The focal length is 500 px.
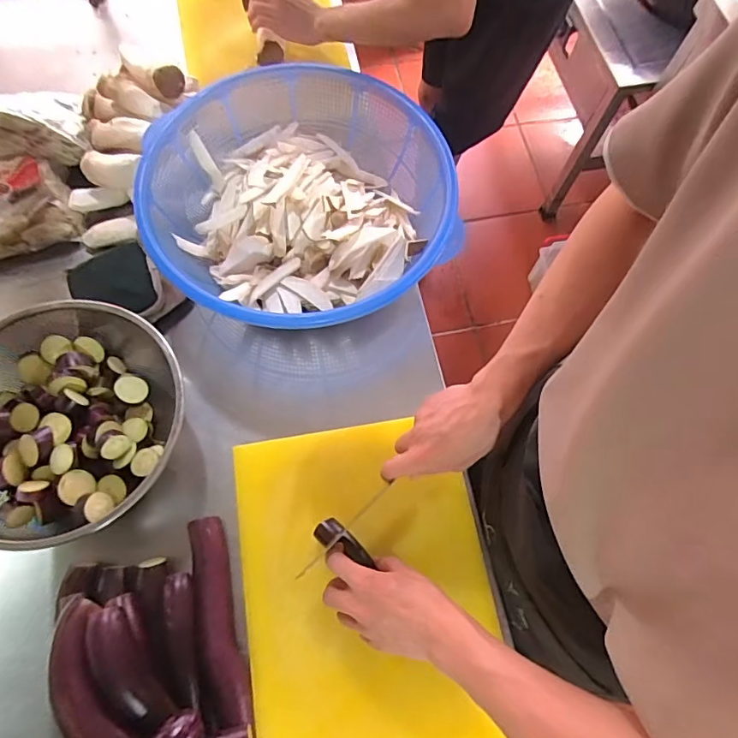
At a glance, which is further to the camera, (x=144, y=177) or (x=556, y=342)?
(x=144, y=177)

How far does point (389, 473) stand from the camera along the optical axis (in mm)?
557

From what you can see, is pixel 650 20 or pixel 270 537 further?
pixel 650 20

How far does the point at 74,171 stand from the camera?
2.695 feet

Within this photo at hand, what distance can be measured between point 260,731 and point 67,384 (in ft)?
1.579

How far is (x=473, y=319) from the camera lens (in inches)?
67.03

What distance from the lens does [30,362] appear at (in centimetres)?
67.4

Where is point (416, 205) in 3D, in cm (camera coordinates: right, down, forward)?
(7.6, -26.2, 79.8)

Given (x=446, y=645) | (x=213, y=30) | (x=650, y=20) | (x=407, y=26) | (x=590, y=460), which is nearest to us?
(x=590, y=460)

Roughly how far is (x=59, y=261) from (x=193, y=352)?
0.267 metres

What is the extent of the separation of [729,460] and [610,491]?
0.353ft

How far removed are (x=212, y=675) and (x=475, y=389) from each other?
0.432 meters

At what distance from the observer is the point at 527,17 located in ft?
3.365

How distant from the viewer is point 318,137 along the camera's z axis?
81.6 centimetres

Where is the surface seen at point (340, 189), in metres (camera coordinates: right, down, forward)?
(-0.044, -0.275, 0.765)

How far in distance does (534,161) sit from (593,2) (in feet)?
1.834

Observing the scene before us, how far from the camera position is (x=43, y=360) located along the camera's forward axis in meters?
0.676

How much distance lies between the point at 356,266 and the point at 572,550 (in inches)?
18.35

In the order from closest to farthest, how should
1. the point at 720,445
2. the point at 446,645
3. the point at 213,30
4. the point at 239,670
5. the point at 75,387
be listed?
the point at 720,445
the point at 446,645
the point at 239,670
the point at 75,387
the point at 213,30

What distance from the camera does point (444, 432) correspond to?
1.750 ft

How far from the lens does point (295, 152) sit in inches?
30.53

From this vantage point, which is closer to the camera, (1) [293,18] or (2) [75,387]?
(2) [75,387]

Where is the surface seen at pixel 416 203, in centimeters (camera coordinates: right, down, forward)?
(7.6, -26.4, 79.5)
